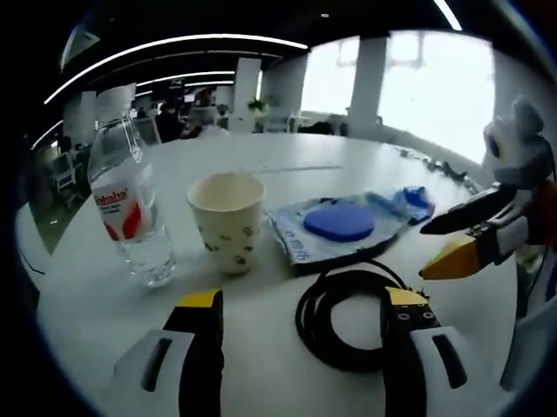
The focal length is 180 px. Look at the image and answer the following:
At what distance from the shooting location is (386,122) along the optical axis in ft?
7.555

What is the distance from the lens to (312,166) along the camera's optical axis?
482 mm

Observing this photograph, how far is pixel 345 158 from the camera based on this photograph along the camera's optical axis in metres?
0.624

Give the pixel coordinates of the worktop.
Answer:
(96,287)

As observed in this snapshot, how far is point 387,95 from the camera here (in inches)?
83.62

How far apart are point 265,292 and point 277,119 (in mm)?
3313

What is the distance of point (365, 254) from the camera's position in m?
0.211

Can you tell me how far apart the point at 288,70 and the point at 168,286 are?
18.650 ft

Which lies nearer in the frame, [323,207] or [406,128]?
[323,207]

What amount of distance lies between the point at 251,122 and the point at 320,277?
3195 mm

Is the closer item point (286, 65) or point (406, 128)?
point (406, 128)

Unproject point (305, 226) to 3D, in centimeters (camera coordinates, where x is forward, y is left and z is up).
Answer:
(23.3, -1.2, -1.6)

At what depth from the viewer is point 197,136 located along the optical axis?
1.879 m

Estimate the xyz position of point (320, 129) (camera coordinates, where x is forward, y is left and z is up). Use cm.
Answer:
(247.8, -34.9, 123.3)

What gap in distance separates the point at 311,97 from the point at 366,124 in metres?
2.953

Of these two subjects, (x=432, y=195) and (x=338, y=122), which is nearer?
(x=432, y=195)

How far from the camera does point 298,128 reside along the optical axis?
2757 millimetres

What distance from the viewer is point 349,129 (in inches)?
51.69

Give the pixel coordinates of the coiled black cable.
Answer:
(348, 317)
